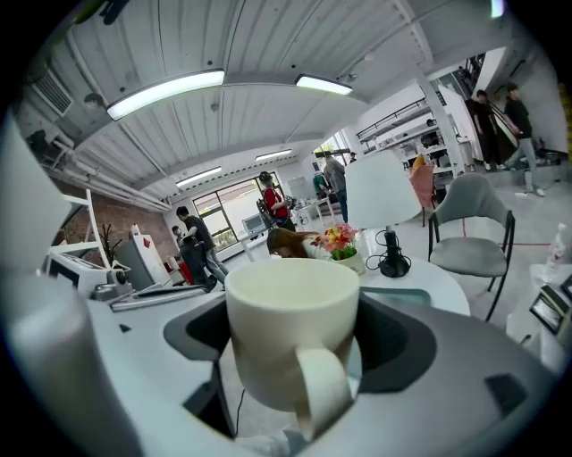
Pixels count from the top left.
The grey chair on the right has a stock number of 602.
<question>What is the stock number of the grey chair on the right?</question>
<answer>602</answer>
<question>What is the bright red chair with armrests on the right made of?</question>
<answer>The chair with armrests on the right is grey, not bright red, and its material can't be told for certain from the photo.</answer>
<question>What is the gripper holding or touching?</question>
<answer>A cream-coloured cup with a handle</answer>
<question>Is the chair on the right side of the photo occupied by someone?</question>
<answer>No, the chair on the right is empty.</answer>
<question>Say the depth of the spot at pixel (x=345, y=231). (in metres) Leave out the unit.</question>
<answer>0.432</answer>
